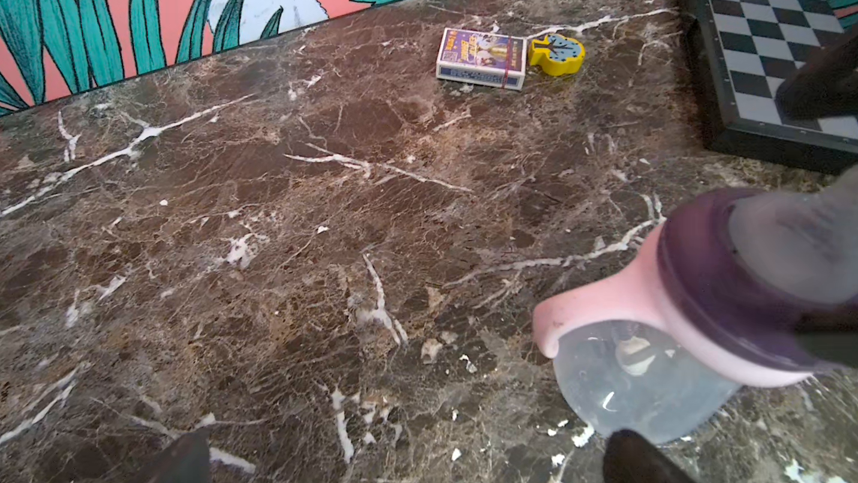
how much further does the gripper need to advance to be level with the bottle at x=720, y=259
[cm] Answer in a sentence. The bottle at x=720, y=259 lies ahead of the gripper tips, along the gripper axis, by 5 centimetres.
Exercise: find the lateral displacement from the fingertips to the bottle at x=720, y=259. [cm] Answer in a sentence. Laterally, the bottle at x=720, y=259 lies away from the gripper tips by 11 centimetres right.
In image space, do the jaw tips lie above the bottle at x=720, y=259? No.
